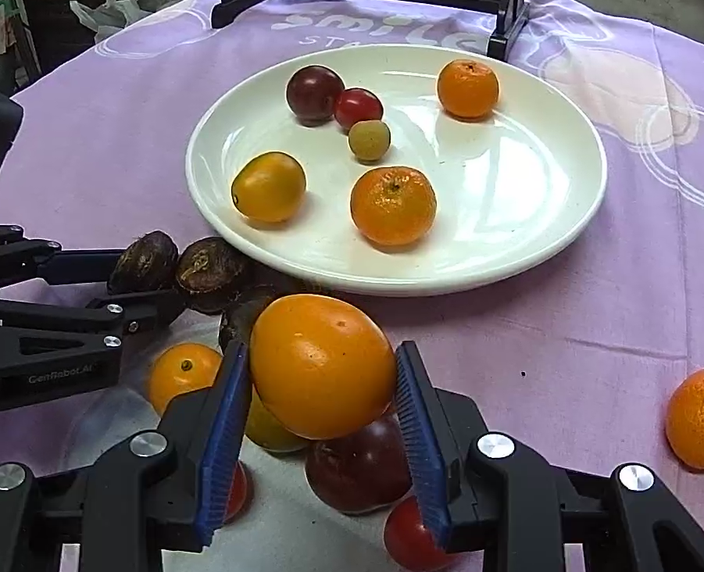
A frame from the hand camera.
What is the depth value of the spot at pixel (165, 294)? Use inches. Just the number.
8.7
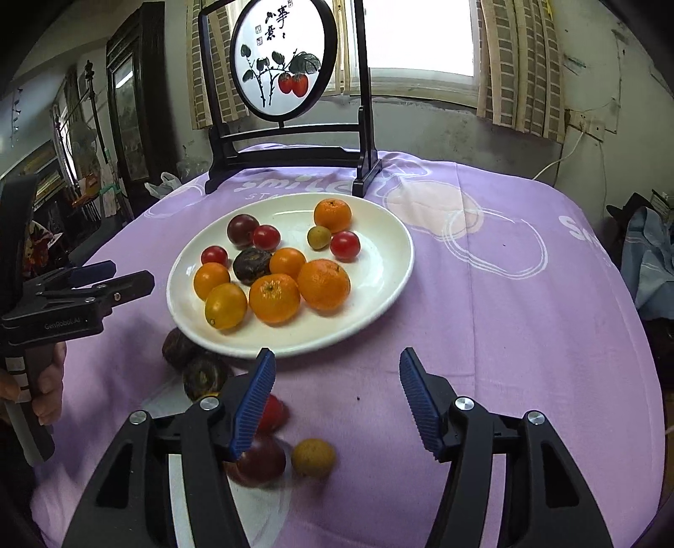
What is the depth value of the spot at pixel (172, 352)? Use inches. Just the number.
7.3
